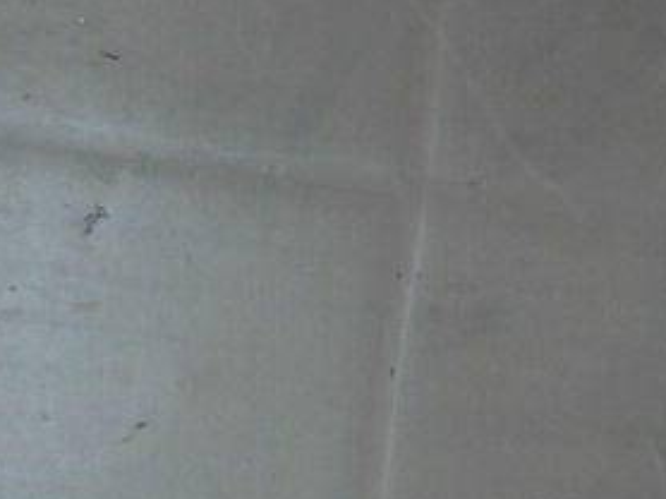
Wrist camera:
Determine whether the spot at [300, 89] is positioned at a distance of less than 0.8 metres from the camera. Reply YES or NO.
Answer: YES
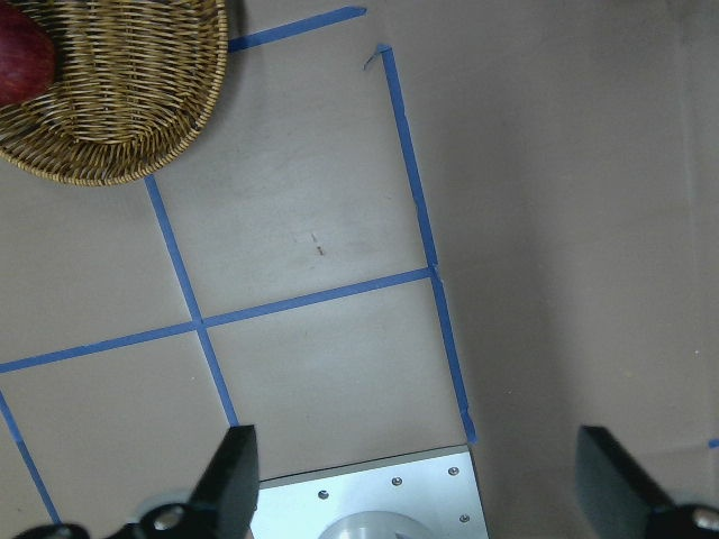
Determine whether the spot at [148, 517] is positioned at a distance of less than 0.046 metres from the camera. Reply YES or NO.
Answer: NO
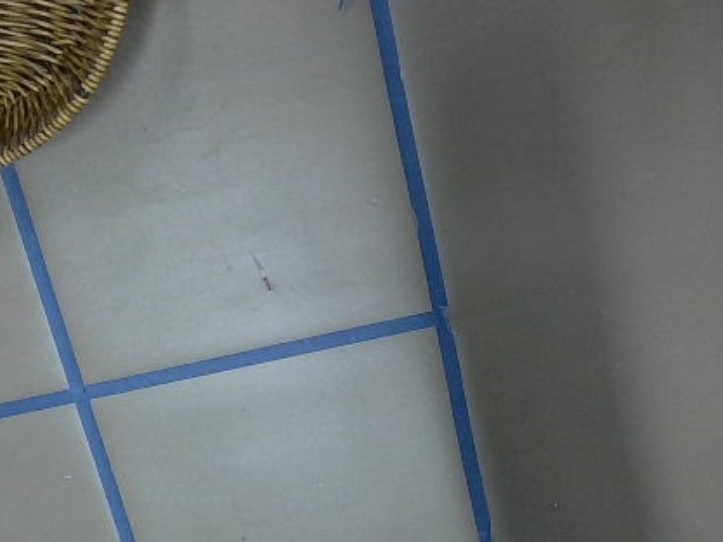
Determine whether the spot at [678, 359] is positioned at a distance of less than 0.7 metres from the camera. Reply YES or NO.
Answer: YES
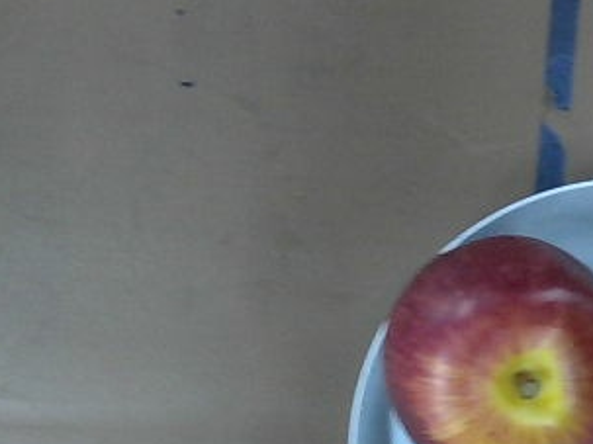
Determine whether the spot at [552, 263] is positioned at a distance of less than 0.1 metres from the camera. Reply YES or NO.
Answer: NO
